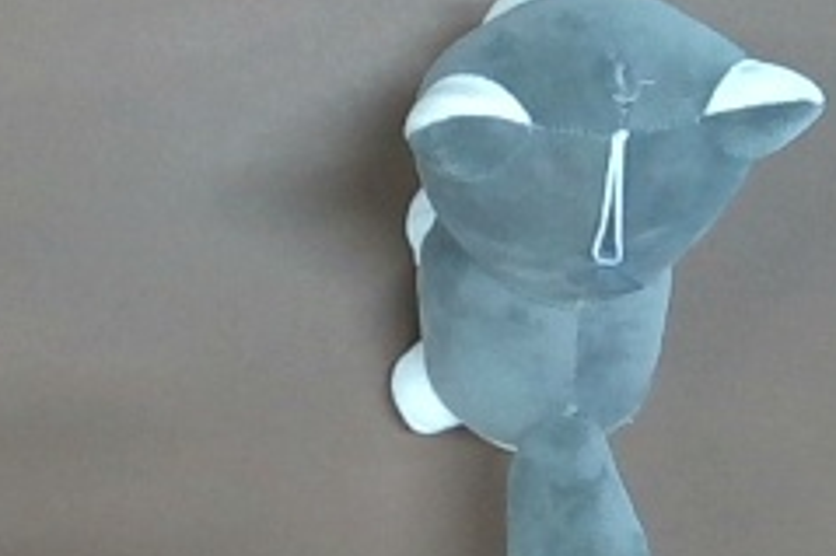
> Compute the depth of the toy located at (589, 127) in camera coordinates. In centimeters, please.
roughly 45.0cm
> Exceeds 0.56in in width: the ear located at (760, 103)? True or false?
true
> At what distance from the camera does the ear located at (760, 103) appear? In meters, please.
roughly 0.447m
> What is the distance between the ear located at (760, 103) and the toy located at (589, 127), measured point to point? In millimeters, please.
roughly 57mm
